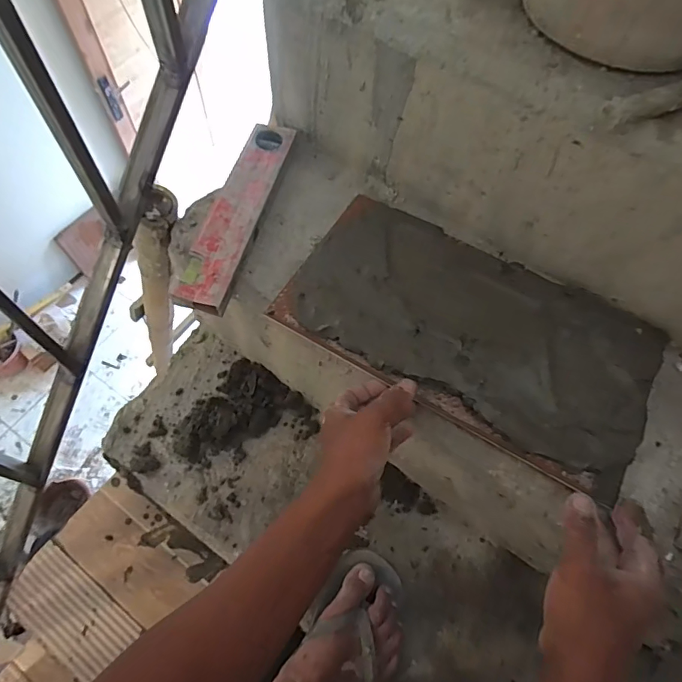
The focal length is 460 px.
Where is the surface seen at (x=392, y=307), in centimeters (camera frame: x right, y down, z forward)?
(5.8, -3.8, 51.7)

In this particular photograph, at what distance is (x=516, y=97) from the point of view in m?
0.431

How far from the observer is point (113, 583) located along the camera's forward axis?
2.391 feet

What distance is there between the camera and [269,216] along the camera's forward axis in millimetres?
594

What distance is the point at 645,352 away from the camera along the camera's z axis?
0.494m

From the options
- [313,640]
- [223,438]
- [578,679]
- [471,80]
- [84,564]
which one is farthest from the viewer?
[84,564]

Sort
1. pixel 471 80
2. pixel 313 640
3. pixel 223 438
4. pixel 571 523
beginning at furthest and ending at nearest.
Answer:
1. pixel 223 438
2. pixel 313 640
3. pixel 471 80
4. pixel 571 523

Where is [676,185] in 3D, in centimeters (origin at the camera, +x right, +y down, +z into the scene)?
(29.2, -13.6, 40.2)

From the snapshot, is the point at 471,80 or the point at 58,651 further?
the point at 58,651

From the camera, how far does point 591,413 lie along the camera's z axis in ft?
1.511

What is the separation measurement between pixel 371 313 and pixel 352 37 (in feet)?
0.953

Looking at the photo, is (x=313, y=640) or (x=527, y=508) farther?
(x=313, y=640)

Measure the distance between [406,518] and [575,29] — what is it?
1.902 ft

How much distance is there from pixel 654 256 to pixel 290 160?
45.1 centimetres

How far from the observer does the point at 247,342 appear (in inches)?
26.40

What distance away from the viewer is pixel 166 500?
0.651 m

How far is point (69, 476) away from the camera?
2491 millimetres

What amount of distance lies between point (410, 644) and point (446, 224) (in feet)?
1.743

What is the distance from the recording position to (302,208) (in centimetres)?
59.9

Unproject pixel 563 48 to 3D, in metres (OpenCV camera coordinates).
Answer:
(0.202, -0.267, 0.420)

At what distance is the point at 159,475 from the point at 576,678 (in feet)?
1.786

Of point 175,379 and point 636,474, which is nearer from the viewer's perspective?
point 636,474

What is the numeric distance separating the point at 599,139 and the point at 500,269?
165mm
